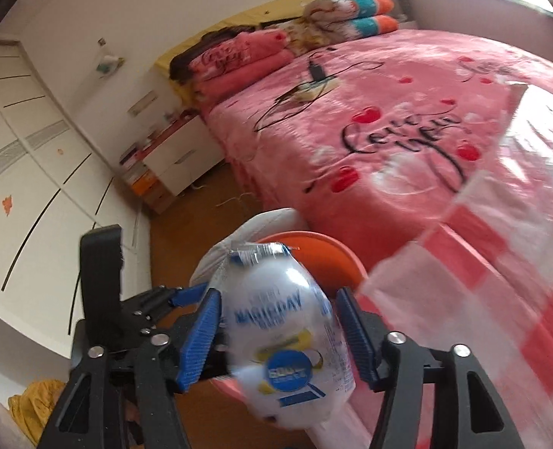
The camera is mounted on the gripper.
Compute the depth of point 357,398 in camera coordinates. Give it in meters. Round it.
About 0.11 m
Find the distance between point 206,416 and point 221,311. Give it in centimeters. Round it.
About 97 cm
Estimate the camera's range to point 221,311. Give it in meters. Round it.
About 0.10 m
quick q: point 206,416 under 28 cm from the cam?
Nope
